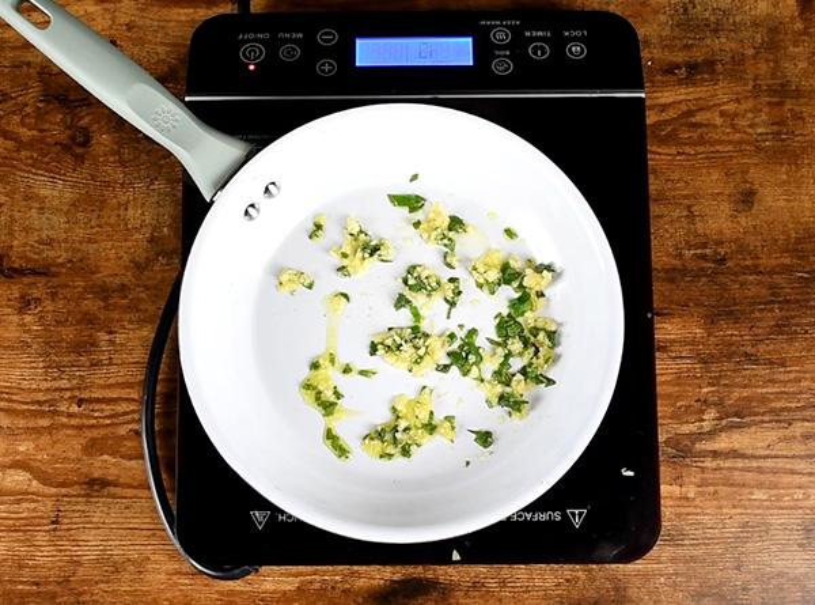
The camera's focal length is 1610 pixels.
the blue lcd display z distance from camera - 101 centimeters
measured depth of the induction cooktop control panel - 101 centimeters
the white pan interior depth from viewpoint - 98 centimeters
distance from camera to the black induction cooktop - 100 centimeters
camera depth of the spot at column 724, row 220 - 100 centimeters
